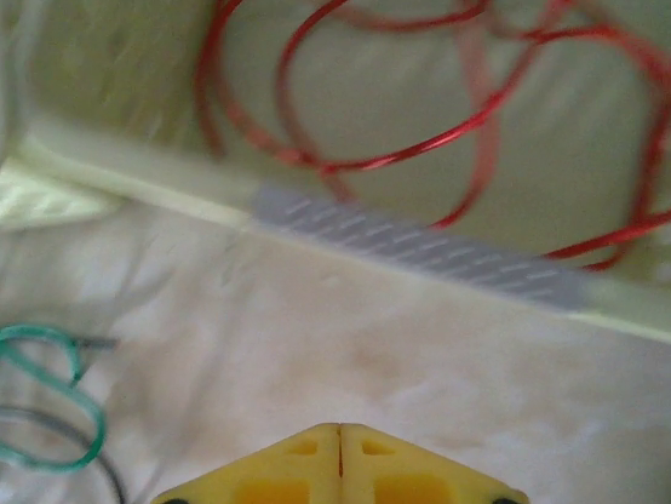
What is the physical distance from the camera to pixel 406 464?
0.072 meters

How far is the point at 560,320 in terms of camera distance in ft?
0.616

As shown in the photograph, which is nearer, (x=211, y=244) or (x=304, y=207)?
(x=304, y=207)

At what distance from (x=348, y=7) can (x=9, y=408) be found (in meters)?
0.211

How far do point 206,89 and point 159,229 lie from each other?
60 millimetres

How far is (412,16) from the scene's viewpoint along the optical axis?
0.197 metres

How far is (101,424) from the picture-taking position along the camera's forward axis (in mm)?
182

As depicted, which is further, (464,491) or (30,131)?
(30,131)

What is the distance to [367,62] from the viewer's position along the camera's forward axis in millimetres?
196

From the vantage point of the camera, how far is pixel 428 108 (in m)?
0.195

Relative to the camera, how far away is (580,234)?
19.0cm

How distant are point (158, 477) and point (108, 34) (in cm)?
15.6

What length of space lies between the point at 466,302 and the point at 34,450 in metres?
0.180

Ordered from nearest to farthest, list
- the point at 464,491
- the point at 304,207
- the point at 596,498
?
the point at 464,491 → the point at 304,207 → the point at 596,498

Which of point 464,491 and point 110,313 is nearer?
point 464,491

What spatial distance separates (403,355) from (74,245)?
0.139 meters

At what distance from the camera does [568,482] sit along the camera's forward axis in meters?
0.180

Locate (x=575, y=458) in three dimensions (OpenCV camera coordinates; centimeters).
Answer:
(9.4, 8.1, 18.1)

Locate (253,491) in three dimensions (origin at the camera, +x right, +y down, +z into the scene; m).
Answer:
(-0.012, 0.036, 0.070)

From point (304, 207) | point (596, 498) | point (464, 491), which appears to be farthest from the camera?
point (596, 498)

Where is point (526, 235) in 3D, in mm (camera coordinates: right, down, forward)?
(76, -6, 189)

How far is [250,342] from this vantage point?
18.7 cm
